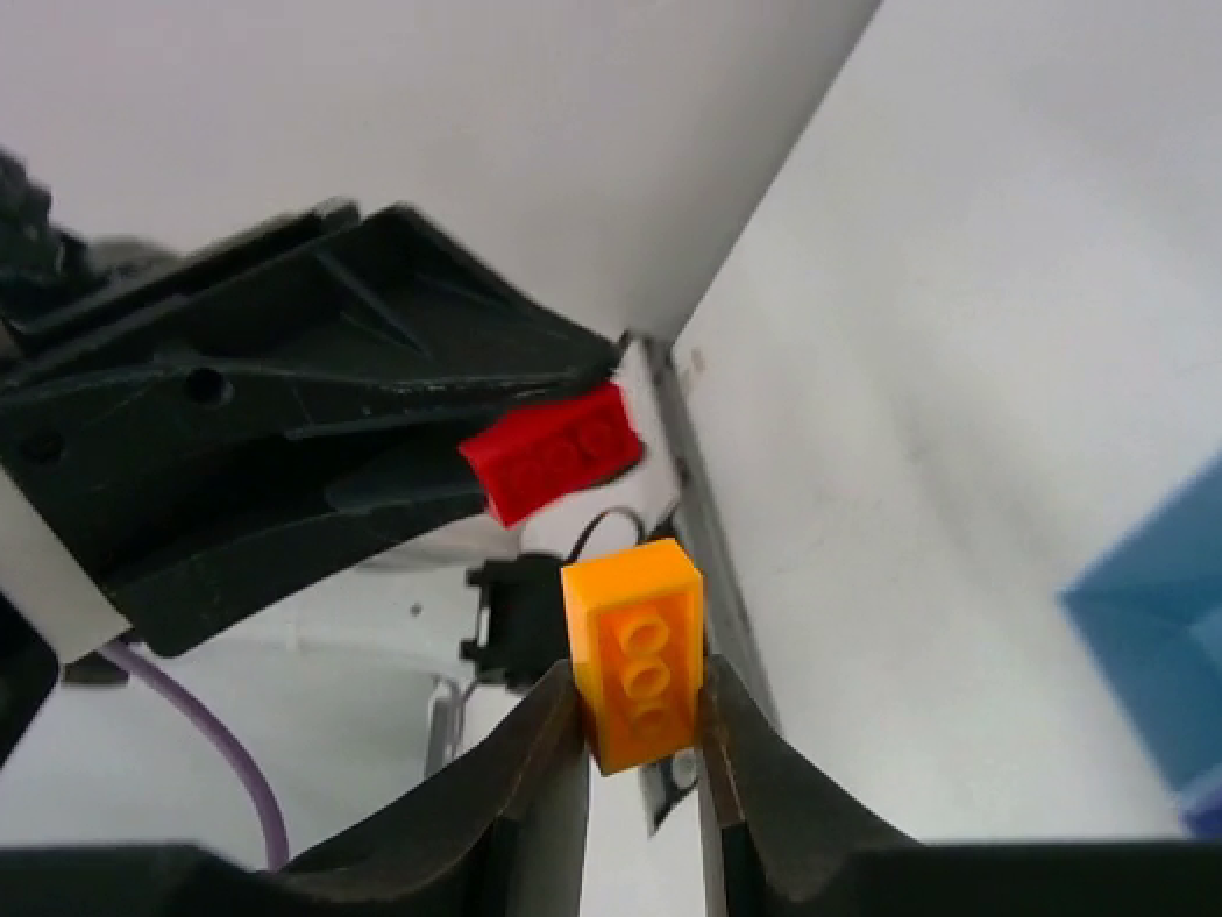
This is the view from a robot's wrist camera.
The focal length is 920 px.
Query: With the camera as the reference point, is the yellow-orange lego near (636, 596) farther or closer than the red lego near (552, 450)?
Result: Closer
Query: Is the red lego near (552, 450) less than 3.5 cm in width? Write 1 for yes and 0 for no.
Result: 1
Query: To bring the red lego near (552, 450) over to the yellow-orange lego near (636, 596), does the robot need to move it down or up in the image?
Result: Down
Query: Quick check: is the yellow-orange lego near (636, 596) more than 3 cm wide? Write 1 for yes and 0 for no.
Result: 0
